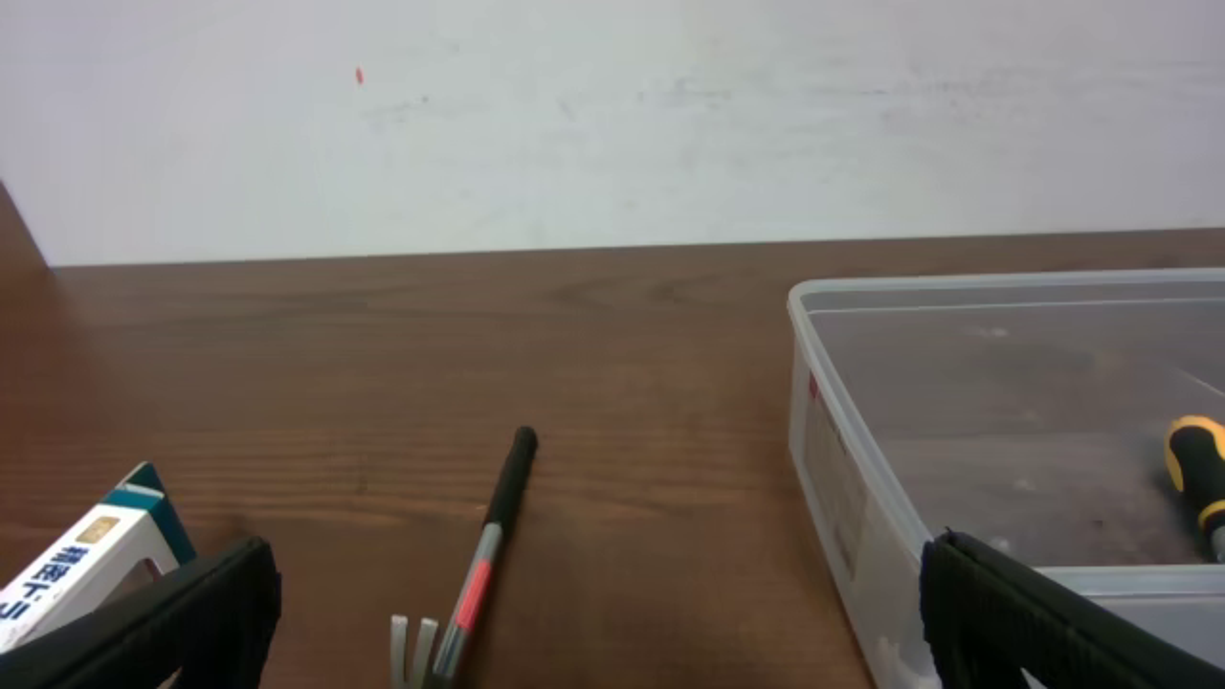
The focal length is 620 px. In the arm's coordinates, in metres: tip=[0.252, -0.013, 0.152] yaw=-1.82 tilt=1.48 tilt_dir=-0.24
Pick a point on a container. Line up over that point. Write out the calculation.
Container: at (992, 391)
Where the gripper would land: below the picture
Gap right in the picture ≈ 0.211 m
Gap up in the picture ≈ 0.223 m
Picture right, in the arm's axes = (cos(yaw), sin(yaw)) = (cos(-1.82), sin(-1.82)) = (-0.247, -0.969)
Picture up, in the arm's axes = (-sin(yaw), cos(yaw)) = (0.969, -0.247)
Move = gap right · picture right + gap up · picture up = 0.211 · (-0.247, -0.969) + 0.223 · (0.969, -0.247) = (0.164, -0.260) m
Target = tip + move = (0.252, -0.013) + (0.164, -0.260) = (0.416, -0.273) m
Distance to move = √(0.164² + (-0.260)²) = 0.307 m
Lined up before moving (within 0.02 m)? 0.307 ≥ 0.02, so no
